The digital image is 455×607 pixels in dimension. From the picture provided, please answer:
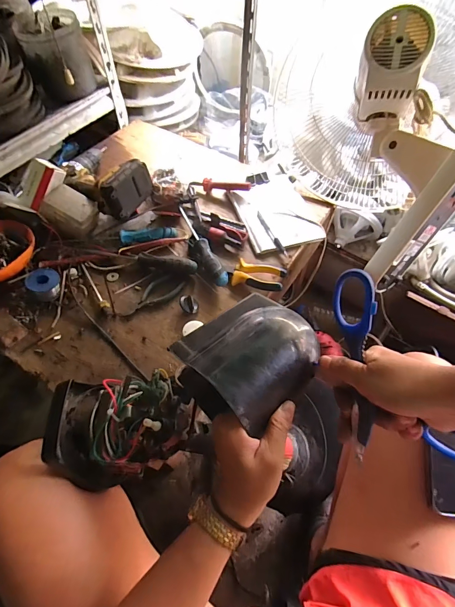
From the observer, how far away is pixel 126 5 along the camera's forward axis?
0.89m

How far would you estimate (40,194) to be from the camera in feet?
2.15

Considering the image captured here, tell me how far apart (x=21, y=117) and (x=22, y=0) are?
12.46 inches

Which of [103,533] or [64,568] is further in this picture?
[103,533]

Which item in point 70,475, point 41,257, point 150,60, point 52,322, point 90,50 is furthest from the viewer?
point 150,60

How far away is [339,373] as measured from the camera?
0.32 meters

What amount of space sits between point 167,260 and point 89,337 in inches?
7.57

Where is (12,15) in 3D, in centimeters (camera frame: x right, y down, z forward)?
(-46.9, -62.9, 74.7)

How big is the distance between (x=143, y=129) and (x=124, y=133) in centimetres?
5.3

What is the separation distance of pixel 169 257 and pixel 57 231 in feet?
0.75

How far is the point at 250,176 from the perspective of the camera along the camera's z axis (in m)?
0.78

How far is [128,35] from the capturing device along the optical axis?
932mm

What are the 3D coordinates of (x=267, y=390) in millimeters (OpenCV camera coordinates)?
(38, 81, 319)

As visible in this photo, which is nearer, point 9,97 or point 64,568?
point 64,568

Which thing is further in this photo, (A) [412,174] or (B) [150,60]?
(B) [150,60]

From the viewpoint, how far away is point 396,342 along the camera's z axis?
32.66 inches

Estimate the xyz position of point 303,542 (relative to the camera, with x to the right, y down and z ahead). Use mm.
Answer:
(154, 488, 697)

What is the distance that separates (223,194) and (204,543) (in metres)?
0.67

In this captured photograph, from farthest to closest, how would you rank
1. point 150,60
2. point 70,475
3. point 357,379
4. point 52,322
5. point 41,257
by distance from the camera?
1. point 150,60
2. point 41,257
3. point 52,322
4. point 70,475
5. point 357,379

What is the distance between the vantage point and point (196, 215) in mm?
719

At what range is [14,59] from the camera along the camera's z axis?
70.3 centimetres

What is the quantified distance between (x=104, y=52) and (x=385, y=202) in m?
0.74

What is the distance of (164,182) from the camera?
0.73 metres
